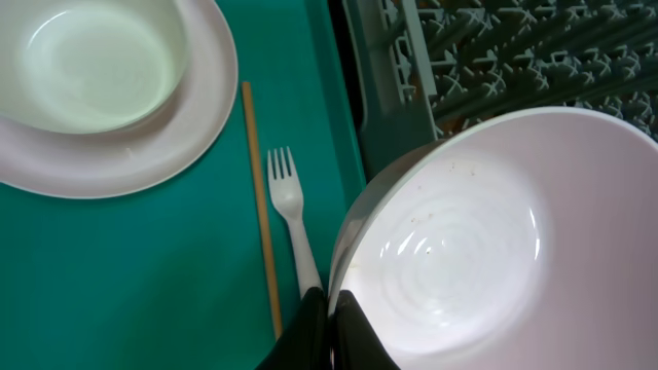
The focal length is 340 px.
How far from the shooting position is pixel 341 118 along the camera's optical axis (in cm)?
28.5

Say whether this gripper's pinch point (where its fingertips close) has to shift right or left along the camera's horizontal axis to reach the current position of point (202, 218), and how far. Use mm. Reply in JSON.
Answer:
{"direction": "left", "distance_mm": 94}

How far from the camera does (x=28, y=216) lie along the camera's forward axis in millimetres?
215

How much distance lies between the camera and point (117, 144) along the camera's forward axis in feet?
0.752

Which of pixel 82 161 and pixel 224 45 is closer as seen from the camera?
pixel 82 161

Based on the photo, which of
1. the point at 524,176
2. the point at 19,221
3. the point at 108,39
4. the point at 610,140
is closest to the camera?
the point at 610,140

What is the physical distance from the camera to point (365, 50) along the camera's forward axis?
0.826 ft

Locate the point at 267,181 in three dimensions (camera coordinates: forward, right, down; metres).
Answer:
(0.265, -0.049, -0.004)

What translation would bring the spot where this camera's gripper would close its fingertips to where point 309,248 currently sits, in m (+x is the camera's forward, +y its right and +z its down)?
(0.169, -0.015, 0.015)

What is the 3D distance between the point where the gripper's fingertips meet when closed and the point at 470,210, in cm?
6.9

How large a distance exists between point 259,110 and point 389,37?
113 mm

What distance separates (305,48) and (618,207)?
248 millimetres

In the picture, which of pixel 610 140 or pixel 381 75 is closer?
pixel 610 140

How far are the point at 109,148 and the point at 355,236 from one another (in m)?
0.218

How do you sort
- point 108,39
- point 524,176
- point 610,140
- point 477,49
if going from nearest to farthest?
point 610,140, point 524,176, point 108,39, point 477,49

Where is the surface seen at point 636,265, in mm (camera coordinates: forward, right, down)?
(113, 105, 27)

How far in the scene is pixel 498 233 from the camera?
133 mm

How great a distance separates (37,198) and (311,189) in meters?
0.187

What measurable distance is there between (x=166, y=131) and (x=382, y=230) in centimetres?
19.0

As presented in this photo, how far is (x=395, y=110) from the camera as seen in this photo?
0.235 metres

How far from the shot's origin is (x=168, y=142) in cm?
24.0

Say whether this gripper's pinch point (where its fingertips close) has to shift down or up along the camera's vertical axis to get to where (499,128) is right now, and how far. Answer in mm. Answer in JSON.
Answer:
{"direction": "up", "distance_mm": 51}

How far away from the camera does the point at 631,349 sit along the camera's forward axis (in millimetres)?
117

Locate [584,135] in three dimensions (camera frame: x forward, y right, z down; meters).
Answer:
(0.096, 0.074, -0.015)

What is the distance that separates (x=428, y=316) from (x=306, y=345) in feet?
0.290

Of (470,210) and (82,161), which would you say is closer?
(470,210)

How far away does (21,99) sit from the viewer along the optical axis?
21.1 centimetres
